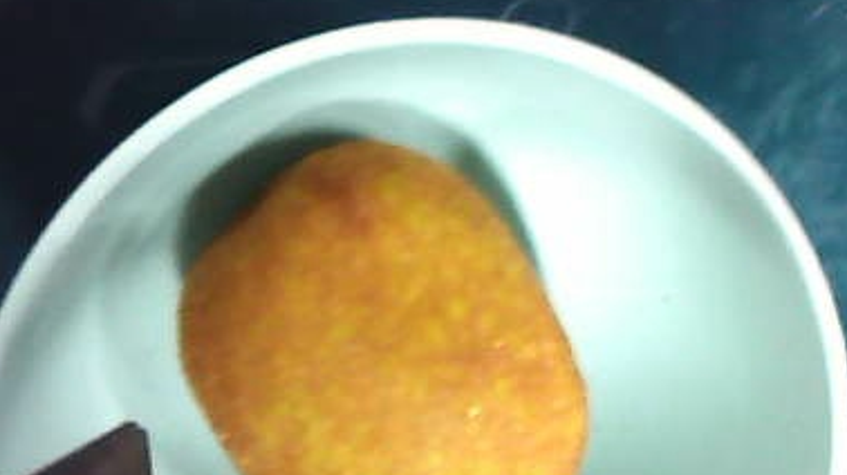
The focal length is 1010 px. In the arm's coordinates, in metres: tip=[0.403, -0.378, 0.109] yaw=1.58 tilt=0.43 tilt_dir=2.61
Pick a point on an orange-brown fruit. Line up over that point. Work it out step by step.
Orange-brown fruit: at (384, 364)
Where the gripper would land: (483, 405)
Error right in the image: about -0.015 m
Error up in the image: about 0.007 m
Image right, in the arm's axes = (cos(yaw), sin(yaw)) = (cos(1.58), sin(1.58)) = (-0.009, 1.000)
Image up, in the arm's axes = (-sin(yaw), cos(yaw)) = (-1.000, -0.009)
Move = error right * image right + error up * image up = -0.015 * (-0.009, 1.000) + 0.007 * (-1.000, -0.009) = (-0.007, -0.015) m
Goal = tip + move = (0.403, -0.378) + (-0.007, -0.015) = (0.396, -0.393) m
Distance to move = sqrt((-0.007)^2 + (-0.015)^2) = 0.017 m
Lined up already (within 0.02 m)? 0.017 < 0.02, so yes
